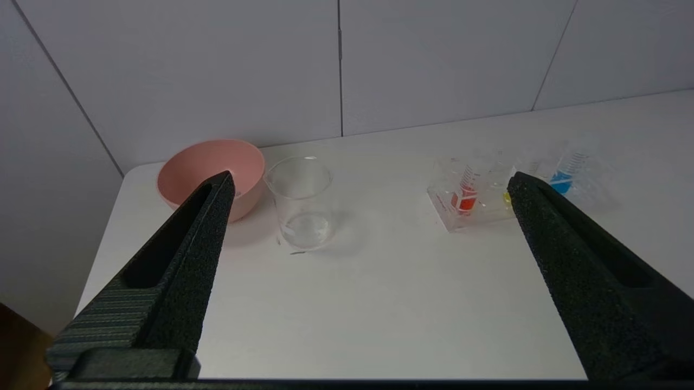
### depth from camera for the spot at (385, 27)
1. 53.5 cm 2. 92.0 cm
1

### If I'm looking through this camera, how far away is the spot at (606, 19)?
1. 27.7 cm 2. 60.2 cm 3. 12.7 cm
2

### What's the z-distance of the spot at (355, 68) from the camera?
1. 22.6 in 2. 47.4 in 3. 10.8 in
1

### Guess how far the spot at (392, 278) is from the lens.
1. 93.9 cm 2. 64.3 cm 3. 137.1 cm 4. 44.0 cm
4

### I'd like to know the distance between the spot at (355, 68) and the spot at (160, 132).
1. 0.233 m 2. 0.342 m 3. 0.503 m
2

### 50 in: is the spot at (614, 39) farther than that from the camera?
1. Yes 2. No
2

